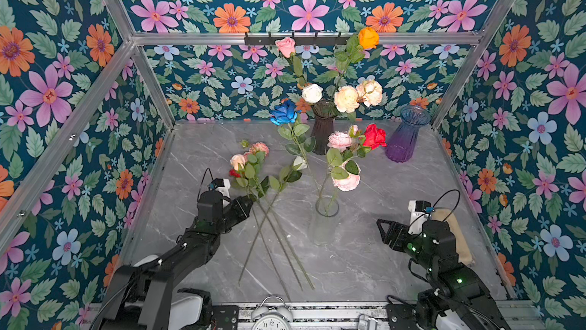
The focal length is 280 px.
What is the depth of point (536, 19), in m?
0.76
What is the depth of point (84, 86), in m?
0.76
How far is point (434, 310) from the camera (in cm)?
64.4
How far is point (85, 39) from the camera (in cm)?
76.4
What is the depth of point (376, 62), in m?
1.03
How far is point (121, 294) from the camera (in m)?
0.43
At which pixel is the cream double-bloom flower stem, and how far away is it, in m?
(347, 98), 0.776 m
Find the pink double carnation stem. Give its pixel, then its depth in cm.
(344, 172), 64.0 cm
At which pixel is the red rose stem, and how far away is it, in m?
(374, 137), 0.595 m
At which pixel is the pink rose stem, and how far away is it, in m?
(286, 46), 0.845 m
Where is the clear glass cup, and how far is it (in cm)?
(326, 210), 79.2 cm
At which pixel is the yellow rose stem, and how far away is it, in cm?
(368, 37), 86.1 cm
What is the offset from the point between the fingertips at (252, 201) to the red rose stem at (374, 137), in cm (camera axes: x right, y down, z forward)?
30.2, -19.5, -30.2
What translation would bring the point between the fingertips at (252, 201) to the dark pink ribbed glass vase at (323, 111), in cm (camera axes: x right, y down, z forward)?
23.3, -29.3, 3.4
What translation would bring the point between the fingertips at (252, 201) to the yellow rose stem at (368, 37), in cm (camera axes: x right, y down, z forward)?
36.4, -51.4, -3.6
